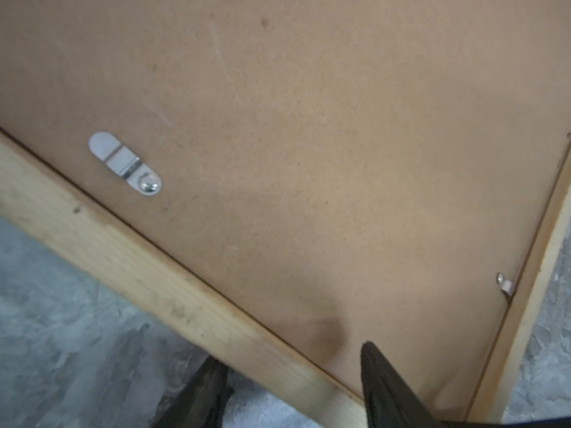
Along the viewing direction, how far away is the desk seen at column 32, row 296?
about 0.080 metres
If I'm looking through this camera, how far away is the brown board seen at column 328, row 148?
about 0.111 metres
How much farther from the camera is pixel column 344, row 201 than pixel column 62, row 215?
about 0.039 metres
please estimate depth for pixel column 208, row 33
about 0.099 metres
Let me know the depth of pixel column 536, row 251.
about 0.166 metres
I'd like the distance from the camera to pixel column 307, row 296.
about 0.101 metres
